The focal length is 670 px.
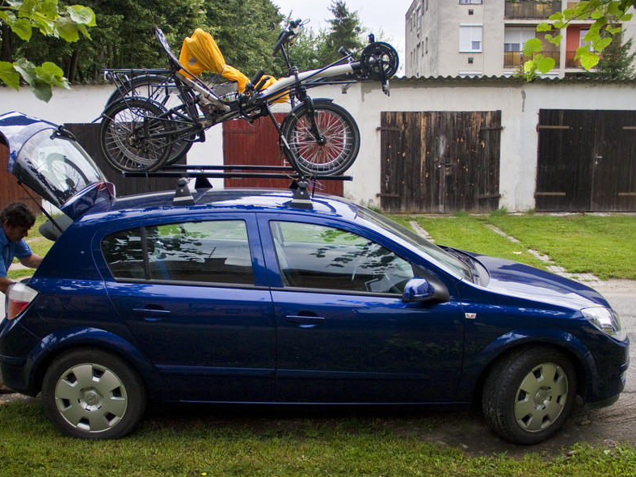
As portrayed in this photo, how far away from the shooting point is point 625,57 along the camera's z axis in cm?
3543

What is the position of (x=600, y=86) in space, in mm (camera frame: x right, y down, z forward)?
(6375, -3417, 15373)

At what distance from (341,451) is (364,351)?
63cm

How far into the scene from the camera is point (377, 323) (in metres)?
4.18

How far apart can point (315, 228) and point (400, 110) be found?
11384mm

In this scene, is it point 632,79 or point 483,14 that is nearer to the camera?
point 632,79

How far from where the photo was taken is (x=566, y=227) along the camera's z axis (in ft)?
44.4

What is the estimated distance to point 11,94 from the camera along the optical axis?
15020 millimetres

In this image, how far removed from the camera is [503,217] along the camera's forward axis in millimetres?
14922

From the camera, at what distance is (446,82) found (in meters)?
15.1

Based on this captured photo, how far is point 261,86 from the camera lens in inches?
208

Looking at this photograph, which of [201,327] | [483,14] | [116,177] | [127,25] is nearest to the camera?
[201,327]

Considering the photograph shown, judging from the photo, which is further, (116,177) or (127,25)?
(127,25)

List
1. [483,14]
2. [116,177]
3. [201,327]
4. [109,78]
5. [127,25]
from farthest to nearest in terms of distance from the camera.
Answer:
[483,14], [127,25], [116,177], [109,78], [201,327]

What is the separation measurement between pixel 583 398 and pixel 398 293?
141 cm

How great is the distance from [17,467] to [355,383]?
2074mm

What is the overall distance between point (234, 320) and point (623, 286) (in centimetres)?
678

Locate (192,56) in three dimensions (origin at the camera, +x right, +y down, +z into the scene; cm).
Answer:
(-98, -141, 517)

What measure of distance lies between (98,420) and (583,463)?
9.76 feet

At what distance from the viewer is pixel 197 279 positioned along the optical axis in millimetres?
4262

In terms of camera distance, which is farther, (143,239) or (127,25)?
(127,25)

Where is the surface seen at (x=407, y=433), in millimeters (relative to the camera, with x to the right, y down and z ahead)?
(600, 1309, 4485)

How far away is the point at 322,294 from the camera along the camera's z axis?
4223 mm
